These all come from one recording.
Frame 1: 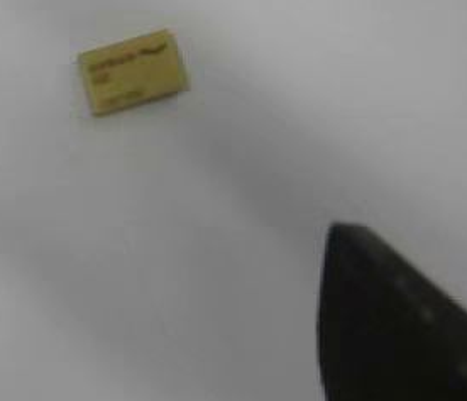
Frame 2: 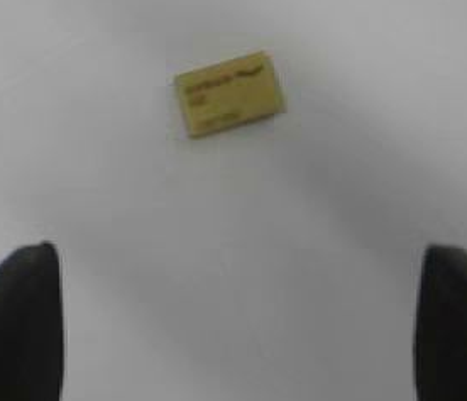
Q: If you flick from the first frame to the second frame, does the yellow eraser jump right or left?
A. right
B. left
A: A. right
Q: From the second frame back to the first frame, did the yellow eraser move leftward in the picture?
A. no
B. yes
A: B. yes
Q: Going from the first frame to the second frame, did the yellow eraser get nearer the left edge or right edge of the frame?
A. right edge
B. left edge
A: A. right edge
